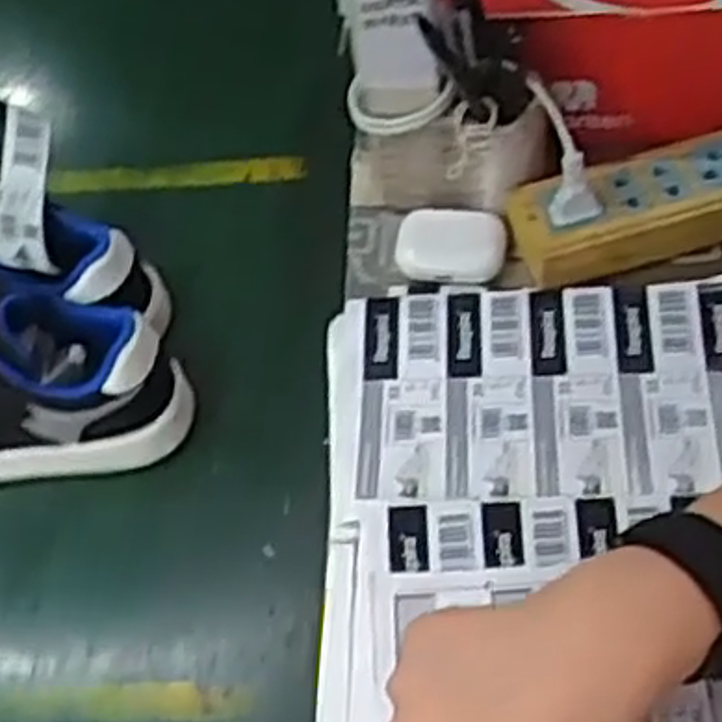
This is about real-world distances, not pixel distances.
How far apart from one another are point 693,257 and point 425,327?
0.491ft

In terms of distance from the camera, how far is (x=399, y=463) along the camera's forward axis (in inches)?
23.62

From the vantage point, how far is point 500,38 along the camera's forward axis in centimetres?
63.9

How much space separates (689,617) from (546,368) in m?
0.221

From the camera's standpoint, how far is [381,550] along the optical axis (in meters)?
0.562

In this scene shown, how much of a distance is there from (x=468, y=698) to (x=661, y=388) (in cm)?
23.5

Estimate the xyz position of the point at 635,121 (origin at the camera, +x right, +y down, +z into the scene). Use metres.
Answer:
(0.157, -0.137, 0.698)

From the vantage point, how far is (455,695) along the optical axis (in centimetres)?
43.2

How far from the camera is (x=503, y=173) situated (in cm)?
65.6

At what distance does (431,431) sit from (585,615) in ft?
0.629

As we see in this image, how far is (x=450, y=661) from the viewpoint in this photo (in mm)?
439

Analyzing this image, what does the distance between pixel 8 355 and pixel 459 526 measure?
0.788ft

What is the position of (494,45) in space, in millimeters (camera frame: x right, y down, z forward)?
(70, -165, 637)

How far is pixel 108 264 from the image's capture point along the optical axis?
655 millimetres

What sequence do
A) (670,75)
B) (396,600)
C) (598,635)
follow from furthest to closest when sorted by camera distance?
1. (670,75)
2. (396,600)
3. (598,635)

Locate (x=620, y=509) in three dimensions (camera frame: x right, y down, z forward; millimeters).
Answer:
(120, 68, 567)

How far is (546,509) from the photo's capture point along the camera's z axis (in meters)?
0.565

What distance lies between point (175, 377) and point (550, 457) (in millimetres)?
202

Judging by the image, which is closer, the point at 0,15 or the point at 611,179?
the point at 611,179

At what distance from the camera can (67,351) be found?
2.158 ft

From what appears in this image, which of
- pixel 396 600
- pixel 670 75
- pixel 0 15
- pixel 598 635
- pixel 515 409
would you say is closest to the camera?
pixel 598 635

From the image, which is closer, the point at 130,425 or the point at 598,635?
the point at 598,635

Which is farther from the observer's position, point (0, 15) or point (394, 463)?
point (0, 15)
